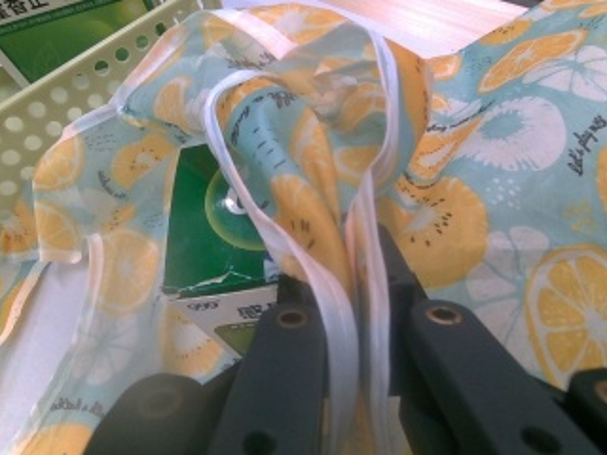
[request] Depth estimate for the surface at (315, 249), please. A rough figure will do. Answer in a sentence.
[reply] Relative to the camera, the surface at (315, 249) sits at a depth of 9 centimeters.
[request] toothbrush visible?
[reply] No
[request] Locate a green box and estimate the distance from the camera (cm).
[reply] (59, 29), 34 centimeters
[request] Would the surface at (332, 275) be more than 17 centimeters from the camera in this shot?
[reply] No
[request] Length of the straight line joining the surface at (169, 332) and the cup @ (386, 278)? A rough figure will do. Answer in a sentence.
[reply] I don't see the cup anywhere in the frame.
